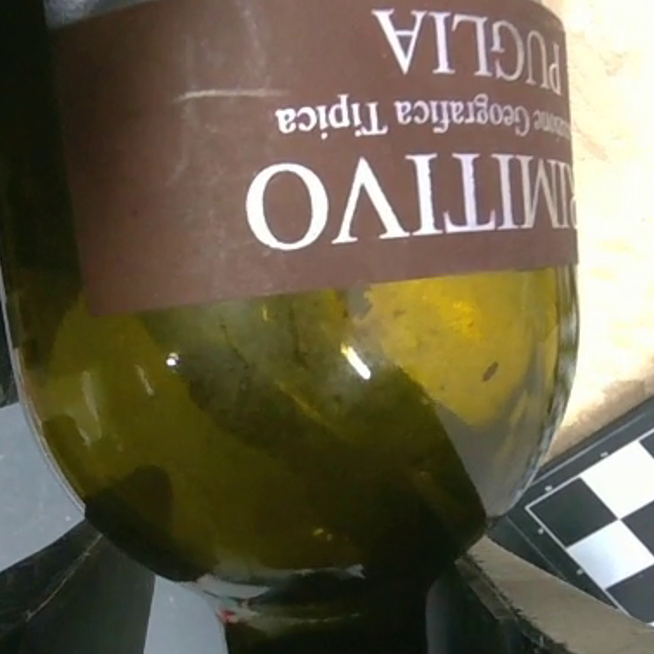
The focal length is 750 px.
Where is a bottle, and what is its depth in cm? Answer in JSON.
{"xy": [279, 147], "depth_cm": 7.9}
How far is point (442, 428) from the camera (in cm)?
9.1
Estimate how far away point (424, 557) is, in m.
0.100
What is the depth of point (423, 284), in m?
0.086
